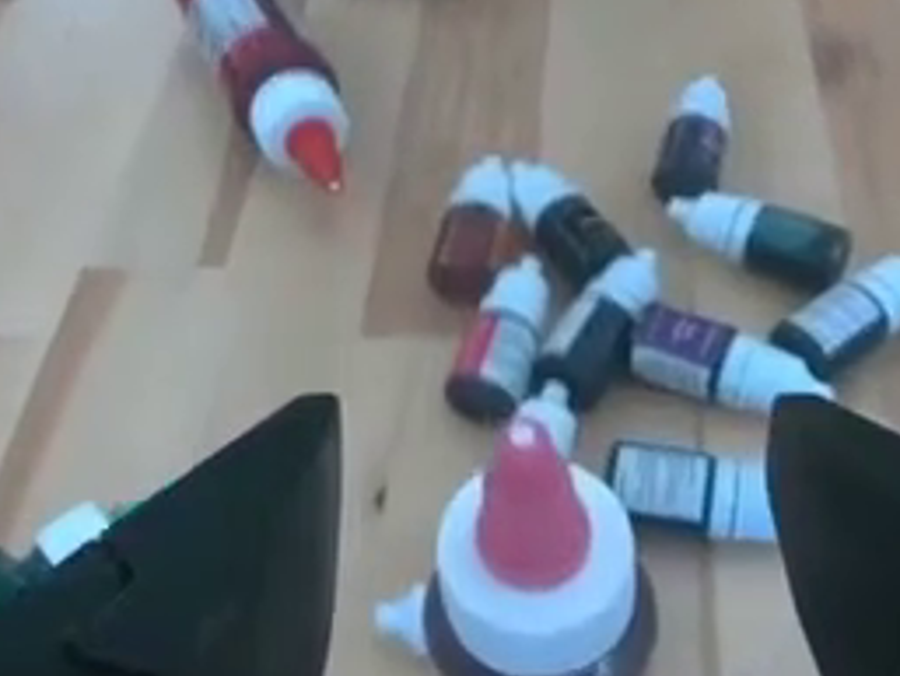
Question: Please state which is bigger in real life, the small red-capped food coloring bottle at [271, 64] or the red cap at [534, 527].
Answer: small red-capped food coloring bottle

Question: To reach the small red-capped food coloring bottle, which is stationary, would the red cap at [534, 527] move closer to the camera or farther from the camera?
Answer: farther

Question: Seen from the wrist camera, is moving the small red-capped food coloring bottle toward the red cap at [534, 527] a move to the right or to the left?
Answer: right

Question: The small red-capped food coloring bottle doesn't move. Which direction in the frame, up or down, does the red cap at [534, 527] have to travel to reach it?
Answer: up

